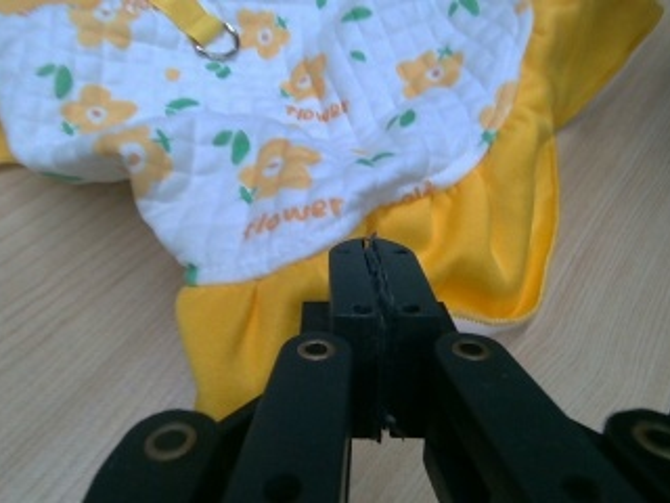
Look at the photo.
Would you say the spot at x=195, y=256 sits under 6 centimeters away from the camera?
no
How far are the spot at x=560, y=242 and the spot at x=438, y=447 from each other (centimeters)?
15.4
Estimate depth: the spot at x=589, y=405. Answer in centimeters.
16.5
